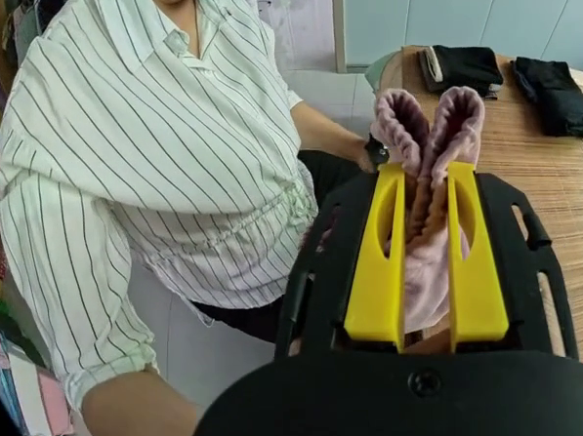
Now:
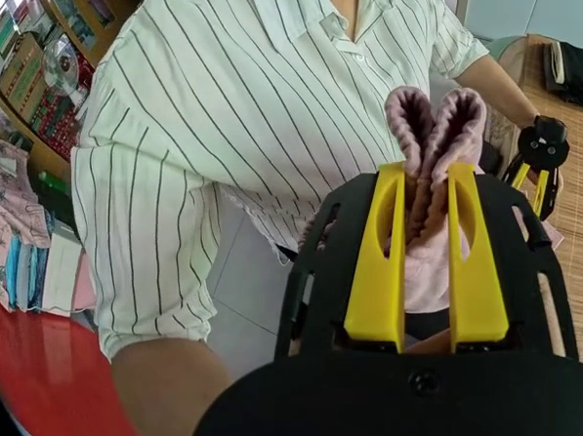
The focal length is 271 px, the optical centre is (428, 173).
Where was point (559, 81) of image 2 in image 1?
[438, 80]
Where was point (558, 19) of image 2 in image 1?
[433, 25]
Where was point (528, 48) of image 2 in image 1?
[405, 59]
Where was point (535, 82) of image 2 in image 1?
[417, 87]
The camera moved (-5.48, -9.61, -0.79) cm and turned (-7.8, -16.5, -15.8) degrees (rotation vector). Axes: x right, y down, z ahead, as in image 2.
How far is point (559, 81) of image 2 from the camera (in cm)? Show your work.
In image 1: (438, 80)
Lens distortion: too large to triangulate
Estimated depth ≈ 94.2 cm
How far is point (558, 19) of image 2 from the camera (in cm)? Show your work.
In image 1: (433, 25)
Lens distortion: too large to triangulate
Estimated depth ≈ 151.5 cm
